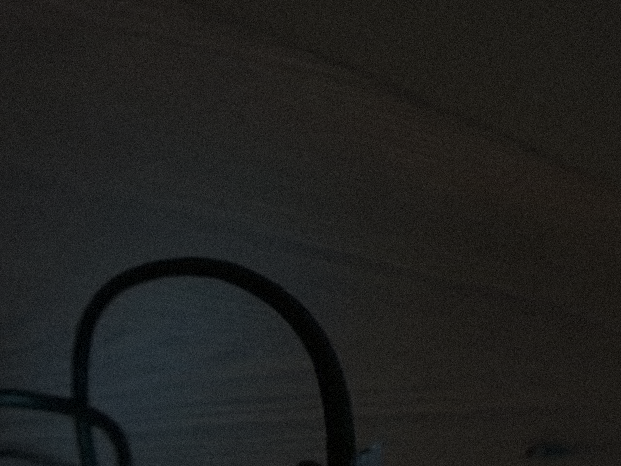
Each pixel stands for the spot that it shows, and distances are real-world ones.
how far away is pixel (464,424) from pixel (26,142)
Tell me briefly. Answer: approx 16.1 inches
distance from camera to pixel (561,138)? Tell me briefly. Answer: That's 24.6 inches.
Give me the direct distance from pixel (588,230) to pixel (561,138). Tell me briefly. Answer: It's about 4.4 inches.
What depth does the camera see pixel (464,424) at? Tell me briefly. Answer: Approximately 21.3 inches.
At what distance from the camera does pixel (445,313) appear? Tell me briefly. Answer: Looks like 21.9 inches.
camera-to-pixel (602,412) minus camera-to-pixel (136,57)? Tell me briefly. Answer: Pixel (602,412) sits 5.8 inches further back.
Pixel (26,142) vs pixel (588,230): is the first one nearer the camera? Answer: yes
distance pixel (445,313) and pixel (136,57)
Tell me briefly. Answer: About 12.8 inches apart.
